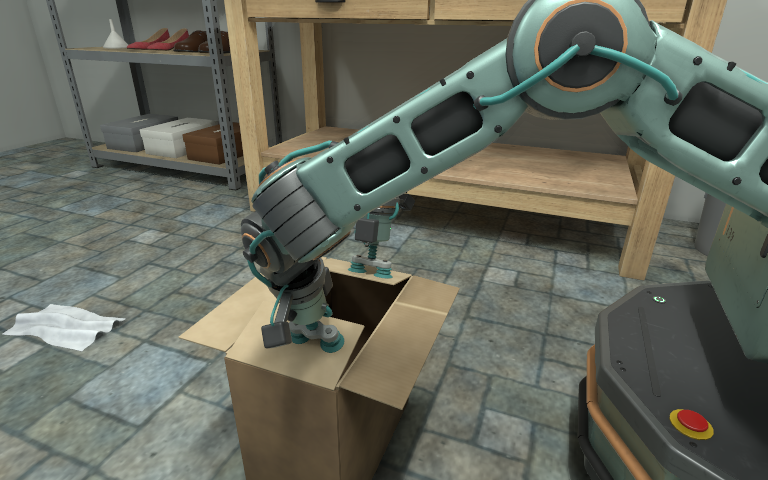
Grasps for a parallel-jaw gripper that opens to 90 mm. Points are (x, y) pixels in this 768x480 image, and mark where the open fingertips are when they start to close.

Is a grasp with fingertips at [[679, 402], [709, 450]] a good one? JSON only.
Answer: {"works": true}

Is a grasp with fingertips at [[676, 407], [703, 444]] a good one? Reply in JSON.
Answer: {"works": true}

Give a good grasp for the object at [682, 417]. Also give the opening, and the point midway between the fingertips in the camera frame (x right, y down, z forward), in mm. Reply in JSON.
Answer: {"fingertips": [[667, 413], [716, 436]], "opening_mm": 54, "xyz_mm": [384, 231, 578]}

